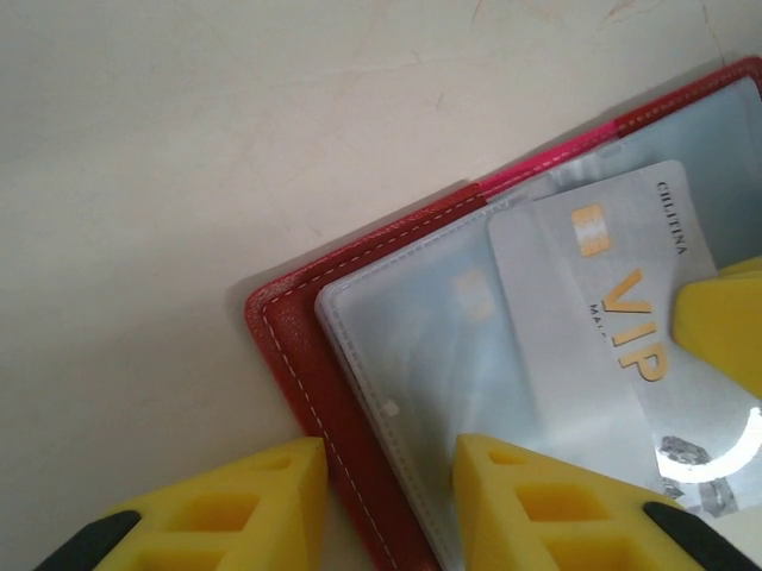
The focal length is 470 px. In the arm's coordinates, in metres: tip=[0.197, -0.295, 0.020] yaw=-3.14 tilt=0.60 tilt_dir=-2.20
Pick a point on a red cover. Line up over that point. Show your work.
Red cover: at (281, 320)
Spot straight below the gripper: (385, 455)
Offset right in the image ≈ -0.020 m
Offset up in the image ≈ 0.028 m
Image right, in the arm's axes = (cos(yaw), sin(yaw)) = (cos(-3.14), sin(-3.14)) = (-1.000, -0.002)
Image up, in the arm's axes = (-sin(yaw), cos(yaw)) = (0.002, -1.000)
Move = offset right × image right + offset up × image up = -0.020 × (-1.000, -0.002) + 0.028 × (0.002, -1.000) = (0.020, -0.028) m
Target = tip + move = (0.197, -0.295) + (0.020, -0.028) = (0.217, -0.323) m
Distance to move = √(0.020² + (-0.028)²) = 0.034 m
Lined up before the move (within 0.02 m)? 0.034 ≥ 0.02, so no
